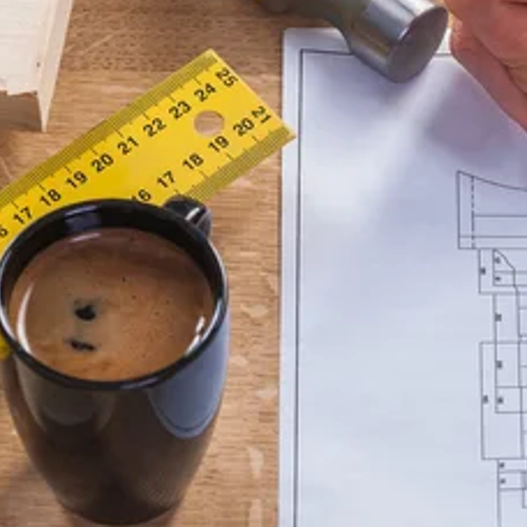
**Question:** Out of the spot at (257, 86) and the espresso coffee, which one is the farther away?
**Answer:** spot at (257, 86)

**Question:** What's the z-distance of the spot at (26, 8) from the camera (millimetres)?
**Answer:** 814

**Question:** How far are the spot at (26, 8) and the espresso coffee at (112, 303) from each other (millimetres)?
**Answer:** 148

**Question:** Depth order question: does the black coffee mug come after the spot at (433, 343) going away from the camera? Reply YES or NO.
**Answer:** NO.

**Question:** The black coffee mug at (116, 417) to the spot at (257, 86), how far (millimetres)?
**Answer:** 195

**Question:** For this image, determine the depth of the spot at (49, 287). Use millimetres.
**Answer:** 715

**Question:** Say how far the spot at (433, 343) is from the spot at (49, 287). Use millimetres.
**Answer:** 145

